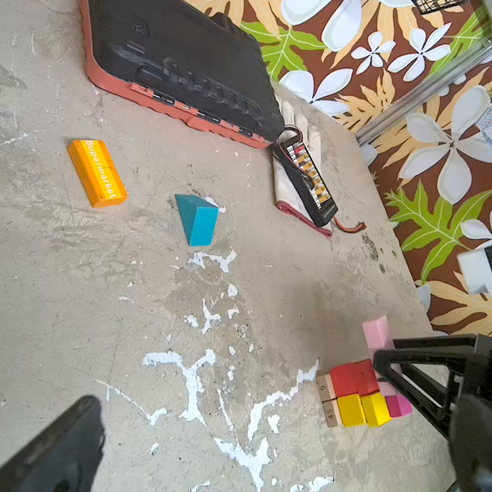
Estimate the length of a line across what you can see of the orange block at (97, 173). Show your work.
Real size ≈ 6.1 cm
Edges: (83, 139), (111, 204)
Size in the image = √((111 − 83)² + (204 − 139)²) = 71 px
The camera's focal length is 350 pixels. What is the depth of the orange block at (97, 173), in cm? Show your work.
Depth = focal length × real size ÷ size in the image = 350 × 6.1 ÷ 71 = 30.1 cm
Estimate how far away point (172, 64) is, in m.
0.383
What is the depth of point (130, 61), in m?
0.349
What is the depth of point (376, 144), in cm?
100.0
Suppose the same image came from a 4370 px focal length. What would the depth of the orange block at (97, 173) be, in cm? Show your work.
Depth = focal length × real size ÷ size in the image = 4370 × 6.1 ÷ 71 = 375.5 cm
